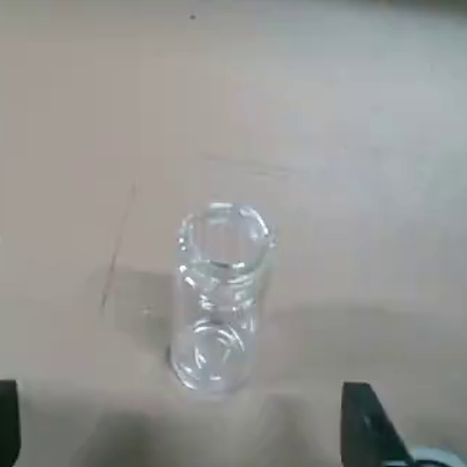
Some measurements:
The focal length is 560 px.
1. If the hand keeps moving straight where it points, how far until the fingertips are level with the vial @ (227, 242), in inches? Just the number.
0.9
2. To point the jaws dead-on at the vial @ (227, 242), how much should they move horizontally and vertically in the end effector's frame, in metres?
right 0.013, then up 0.038
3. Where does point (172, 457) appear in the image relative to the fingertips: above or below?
below
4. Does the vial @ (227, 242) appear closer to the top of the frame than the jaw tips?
yes
